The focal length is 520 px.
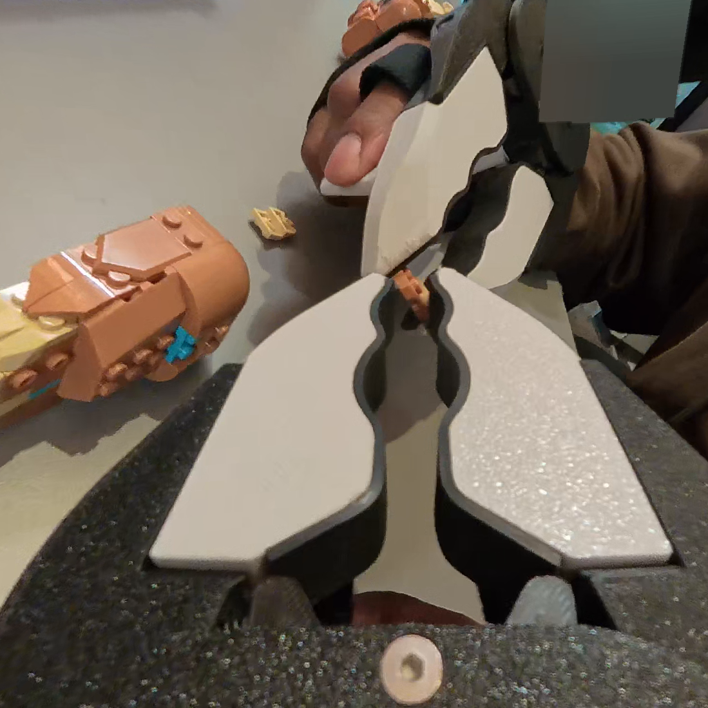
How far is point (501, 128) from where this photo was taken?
0.558 ft

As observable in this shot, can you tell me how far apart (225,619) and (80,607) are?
1.6cm

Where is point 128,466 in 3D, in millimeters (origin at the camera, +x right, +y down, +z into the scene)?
(-31, 16, 82)

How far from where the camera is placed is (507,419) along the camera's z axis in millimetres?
81

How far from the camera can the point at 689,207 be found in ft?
1.181

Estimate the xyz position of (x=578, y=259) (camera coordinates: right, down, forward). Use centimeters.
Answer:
(18.2, -7.7, 38.9)

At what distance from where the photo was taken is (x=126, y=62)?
268mm

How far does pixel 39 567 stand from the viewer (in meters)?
0.070

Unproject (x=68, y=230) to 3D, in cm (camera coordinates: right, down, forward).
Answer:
(-9.7, -4.5, 19.3)

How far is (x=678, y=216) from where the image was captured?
36.6cm

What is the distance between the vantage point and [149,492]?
77 millimetres

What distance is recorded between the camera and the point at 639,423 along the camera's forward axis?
0.078 meters

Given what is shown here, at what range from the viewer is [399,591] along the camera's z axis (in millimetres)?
177
